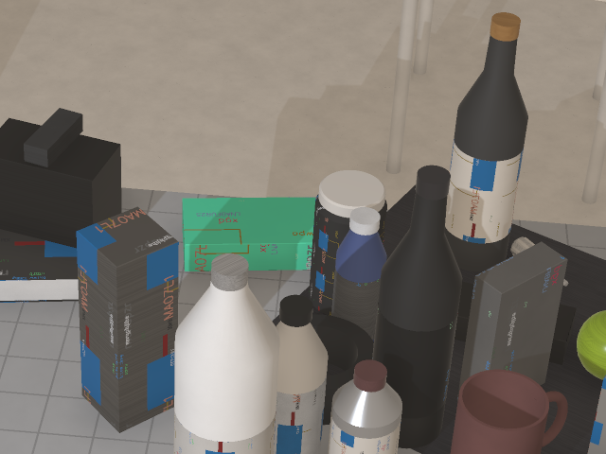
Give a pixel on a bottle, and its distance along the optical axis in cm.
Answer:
[299, 380], 151.8 cm

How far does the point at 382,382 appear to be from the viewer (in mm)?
1526

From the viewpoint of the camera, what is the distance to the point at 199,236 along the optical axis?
6.031ft

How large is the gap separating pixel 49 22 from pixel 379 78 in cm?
73.3

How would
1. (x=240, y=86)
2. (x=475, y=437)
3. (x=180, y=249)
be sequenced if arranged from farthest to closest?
(x=240, y=86)
(x=180, y=249)
(x=475, y=437)

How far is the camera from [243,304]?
4.486 feet

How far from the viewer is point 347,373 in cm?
165.6

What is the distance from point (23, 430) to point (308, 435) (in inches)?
11.29

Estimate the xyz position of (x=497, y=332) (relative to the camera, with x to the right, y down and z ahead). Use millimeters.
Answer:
(187, 102, 1616)

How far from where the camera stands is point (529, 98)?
3.497 m

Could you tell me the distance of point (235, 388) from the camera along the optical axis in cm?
138.2

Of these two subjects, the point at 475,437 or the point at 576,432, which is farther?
the point at 576,432

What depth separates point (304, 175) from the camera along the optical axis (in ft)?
10.596

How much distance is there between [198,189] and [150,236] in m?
1.621

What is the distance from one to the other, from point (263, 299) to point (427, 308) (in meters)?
0.321

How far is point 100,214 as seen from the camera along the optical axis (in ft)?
5.939

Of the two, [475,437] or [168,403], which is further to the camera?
[168,403]

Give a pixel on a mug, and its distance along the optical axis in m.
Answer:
[505, 410], 1.617 m

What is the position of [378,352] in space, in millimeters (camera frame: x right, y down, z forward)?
(72, 120, 1599)
